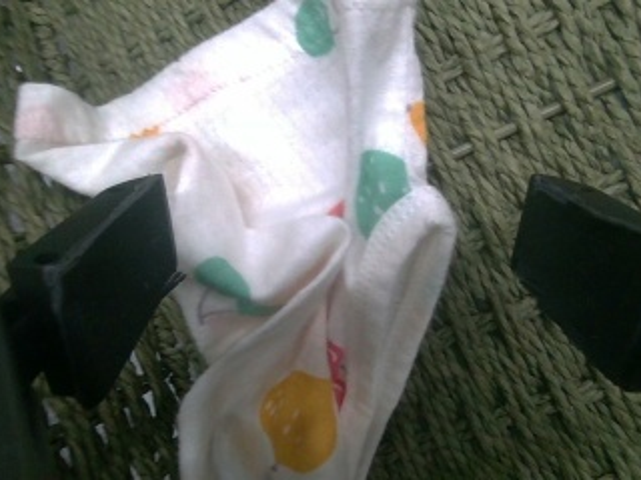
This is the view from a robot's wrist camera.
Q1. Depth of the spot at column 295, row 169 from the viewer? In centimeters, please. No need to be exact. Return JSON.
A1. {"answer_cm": 12}

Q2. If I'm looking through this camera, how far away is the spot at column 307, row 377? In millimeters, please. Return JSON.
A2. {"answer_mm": 120}

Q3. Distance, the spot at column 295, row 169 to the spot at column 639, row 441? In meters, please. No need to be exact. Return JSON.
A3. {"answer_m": 0.12}

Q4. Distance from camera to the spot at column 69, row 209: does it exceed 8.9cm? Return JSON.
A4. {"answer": true}

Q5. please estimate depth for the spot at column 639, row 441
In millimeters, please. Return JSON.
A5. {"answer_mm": 115}

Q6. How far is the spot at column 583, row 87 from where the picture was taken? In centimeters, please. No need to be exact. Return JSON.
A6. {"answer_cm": 11}

